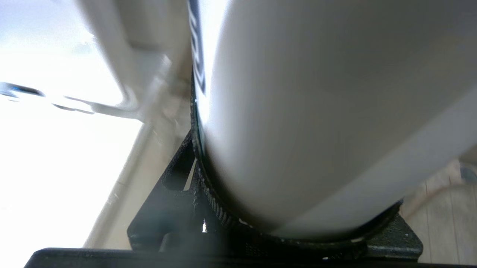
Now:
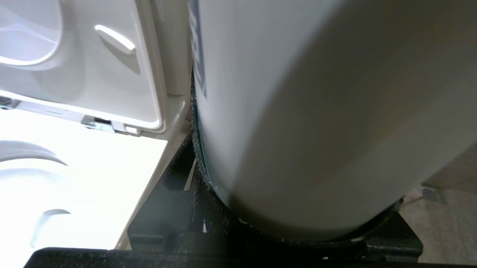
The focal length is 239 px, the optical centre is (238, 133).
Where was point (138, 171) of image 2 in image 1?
[96, 164]
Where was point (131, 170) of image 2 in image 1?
[83, 162]
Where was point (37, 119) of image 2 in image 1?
out of view
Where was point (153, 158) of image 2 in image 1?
[120, 142]
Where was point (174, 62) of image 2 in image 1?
out of view
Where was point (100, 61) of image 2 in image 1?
out of view
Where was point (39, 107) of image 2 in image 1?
out of view
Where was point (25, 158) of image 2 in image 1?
out of view
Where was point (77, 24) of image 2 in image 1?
out of view
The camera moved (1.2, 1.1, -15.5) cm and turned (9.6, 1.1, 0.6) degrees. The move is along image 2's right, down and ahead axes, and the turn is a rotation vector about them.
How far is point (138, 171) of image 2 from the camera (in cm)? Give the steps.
Match in image 1: (96, 164)
Lens distortion: small
Corrected for the turn = (96, 164) rotated by (-9.6, -1.1, -0.6) degrees = (85, 208)
Parallax in x = 85 - 138 = -53 px
Pixels from centre = 85 - 238 = -153 px
Depth = (focal length * move right - pixels from centre * move ahead) / parallax = (239 * 1.2 - (-153) * (-15.5)) / (-53) = (286.8 - 2371.5) / (-53) = -2084.7 / (-53) = 39.3 cm
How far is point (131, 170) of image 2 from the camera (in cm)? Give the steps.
Match in image 1: (83, 162)
Lens distortion: small
Corrected for the turn = (83, 162) rotated by (-9.6, -1.1, -0.6) degrees = (71, 206)
Parallax in x = 71 - 131 = -60 px
Pixels from centre = 71 - 238 = -167 px
Depth = (focal length * move right - pixels from centre * move ahead) / parallax = (239 * 1.2 - (-167) * (-15.5)) / (-60) = (286.8 - 2588.5) / (-60) = -2301.7 / (-60) = 38.4 cm
